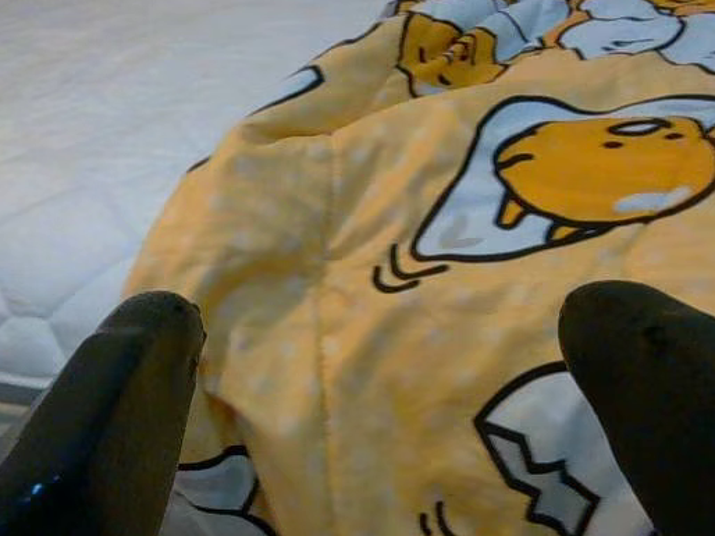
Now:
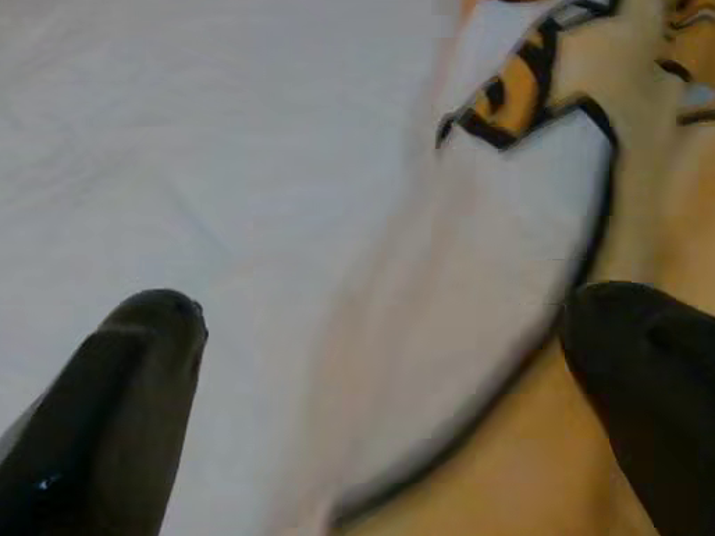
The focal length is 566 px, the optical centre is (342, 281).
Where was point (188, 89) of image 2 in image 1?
[210, 81]
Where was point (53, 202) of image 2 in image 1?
[124, 126]
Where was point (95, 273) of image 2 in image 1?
[142, 153]
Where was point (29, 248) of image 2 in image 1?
[109, 143]
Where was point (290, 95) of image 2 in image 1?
[265, 86]
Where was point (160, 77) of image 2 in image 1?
[196, 74]
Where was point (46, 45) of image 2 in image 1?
[129, 54]
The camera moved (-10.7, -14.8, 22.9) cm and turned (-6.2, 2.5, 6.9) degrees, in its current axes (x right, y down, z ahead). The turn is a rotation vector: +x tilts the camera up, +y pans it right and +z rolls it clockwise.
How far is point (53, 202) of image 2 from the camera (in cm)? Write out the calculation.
In image 1: (124, 126)
Lens distortion: small
Corrected for the turn = (124, 126) rotated by (6.2, -2.5, -6.9) degrees = (65, 85)
Disparity in y = 85 − 202 = -117 px
Pixels from centre = 85 − 281 = -196 px
Depth = (focal length × move down − pixels from centre × move ahead) / disparity = (566 × (-14.8) − (-196) × 22.9) / (-117) = (-8376.8 − (-4488.4)) / (-117) = -3888.4 / (-117) = 33.2 cm
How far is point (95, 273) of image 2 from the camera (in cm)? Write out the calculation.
In image 1: (142, 153)
Lens distortion: small
Corrected for the turn = (142, 153) rotated by (6.2, -2.5, -6.9) degrees = (89, 112)
Disparity in y = 112 − 273 = -161 px
Pixels from centre = 112 − 281 = -169 px
Depth = (focal length × move down − pixels from centre × move ahead) / disparity = (566 × (-14.8) − (-169) × 22.9) / (-161) = (-8376.8 − (-3870.1)) / (-161) = -4506.7 / (-161) = 28.0 cm
